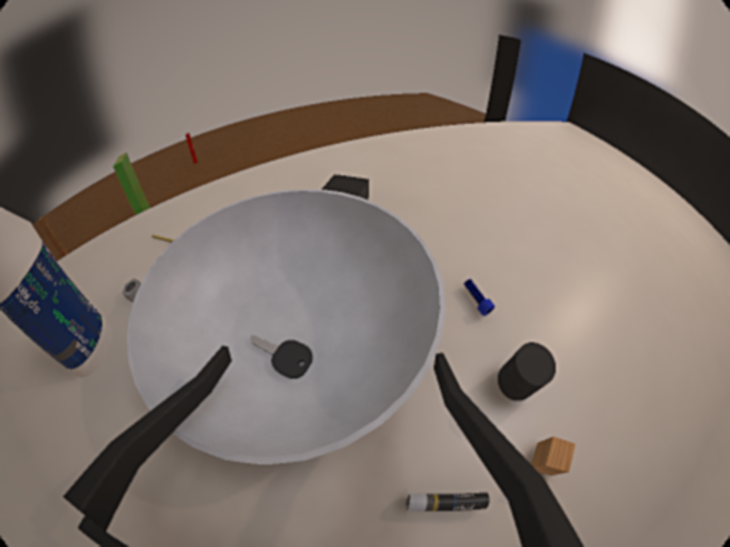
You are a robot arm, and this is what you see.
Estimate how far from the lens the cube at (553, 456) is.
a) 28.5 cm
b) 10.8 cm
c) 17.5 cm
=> b
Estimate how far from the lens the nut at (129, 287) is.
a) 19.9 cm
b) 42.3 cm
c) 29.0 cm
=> a
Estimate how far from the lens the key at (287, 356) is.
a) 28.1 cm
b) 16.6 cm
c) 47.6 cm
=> b
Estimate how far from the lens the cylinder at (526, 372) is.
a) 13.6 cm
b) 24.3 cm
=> a
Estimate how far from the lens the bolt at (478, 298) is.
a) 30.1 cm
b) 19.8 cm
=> b
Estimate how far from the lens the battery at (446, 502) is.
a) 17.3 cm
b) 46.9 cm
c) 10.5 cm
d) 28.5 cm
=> c
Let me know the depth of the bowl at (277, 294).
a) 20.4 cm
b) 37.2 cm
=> a
